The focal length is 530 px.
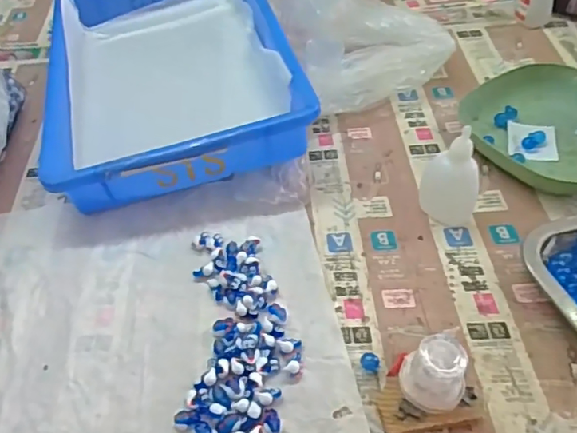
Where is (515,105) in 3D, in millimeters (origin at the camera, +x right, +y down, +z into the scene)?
(221, -111, 544)

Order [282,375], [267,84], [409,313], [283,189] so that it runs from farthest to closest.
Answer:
[267,84]
[283,189]
[409,313]
[282,375]

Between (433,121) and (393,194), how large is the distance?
0.110m

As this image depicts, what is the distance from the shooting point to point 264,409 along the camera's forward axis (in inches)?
13.91

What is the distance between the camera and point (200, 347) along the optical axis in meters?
0.385

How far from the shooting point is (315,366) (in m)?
0.378

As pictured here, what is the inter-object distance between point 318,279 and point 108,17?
47.0 cm

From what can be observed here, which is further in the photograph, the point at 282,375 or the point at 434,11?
the point at 434,11

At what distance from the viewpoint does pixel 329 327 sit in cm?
39.7

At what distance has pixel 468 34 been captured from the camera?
64.2cm

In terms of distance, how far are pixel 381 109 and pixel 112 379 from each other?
1.217 ft

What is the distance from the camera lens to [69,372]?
37.3 cm

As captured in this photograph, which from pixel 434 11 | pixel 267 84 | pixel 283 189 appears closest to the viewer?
pixel 283 189

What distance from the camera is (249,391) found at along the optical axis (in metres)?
0.358

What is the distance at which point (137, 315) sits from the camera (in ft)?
1.328

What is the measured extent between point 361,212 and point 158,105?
25.0 centimetres

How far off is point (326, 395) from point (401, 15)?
397mm

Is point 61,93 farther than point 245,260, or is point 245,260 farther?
point 61,93

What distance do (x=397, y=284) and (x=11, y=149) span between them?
409 mm

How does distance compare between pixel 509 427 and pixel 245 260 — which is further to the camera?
pixel 245 260

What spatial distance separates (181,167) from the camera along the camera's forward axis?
1.474ft

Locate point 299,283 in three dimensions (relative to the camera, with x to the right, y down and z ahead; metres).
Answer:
(0.008, 0.052, 0.423)

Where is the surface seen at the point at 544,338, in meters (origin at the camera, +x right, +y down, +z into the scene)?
(0.177, 0.084, 0.396)
